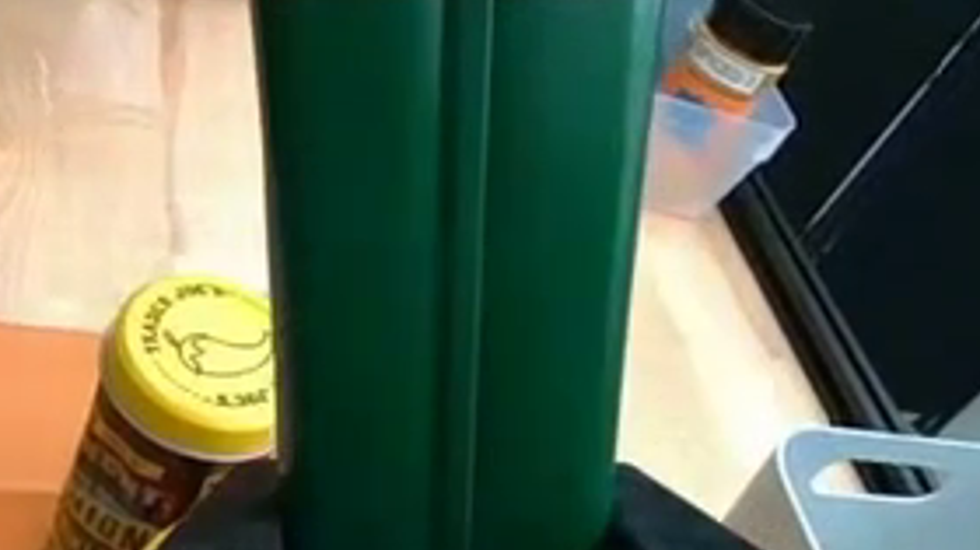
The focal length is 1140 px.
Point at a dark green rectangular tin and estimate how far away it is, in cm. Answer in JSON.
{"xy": [467, 243], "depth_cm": 8.5}
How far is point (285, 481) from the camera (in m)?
0.093
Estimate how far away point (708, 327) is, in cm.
52.9
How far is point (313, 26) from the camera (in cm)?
8.0
